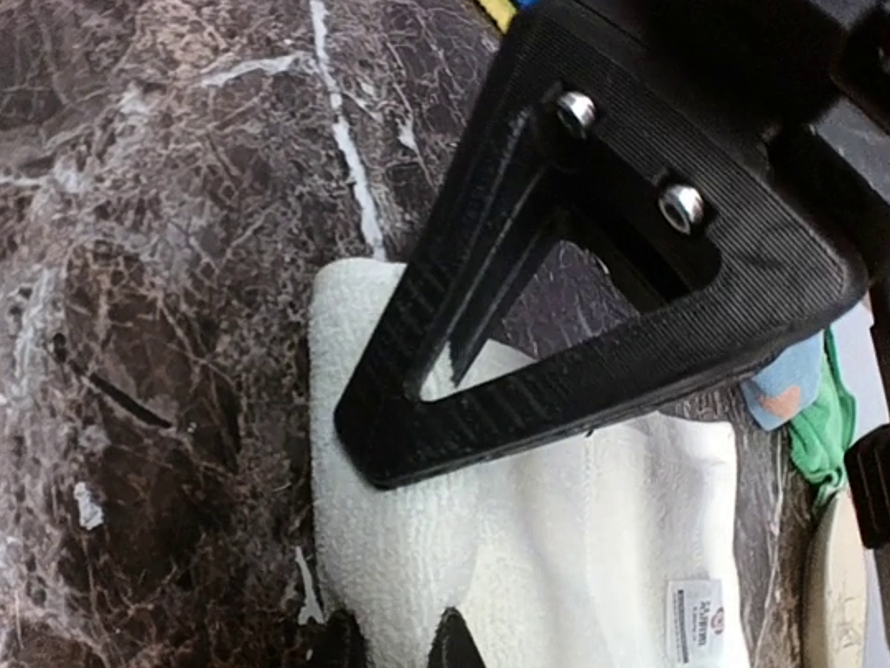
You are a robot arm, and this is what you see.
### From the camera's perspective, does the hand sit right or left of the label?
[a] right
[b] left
b

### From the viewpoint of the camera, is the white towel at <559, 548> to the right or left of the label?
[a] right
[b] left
b

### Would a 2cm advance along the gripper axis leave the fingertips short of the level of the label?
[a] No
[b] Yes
b

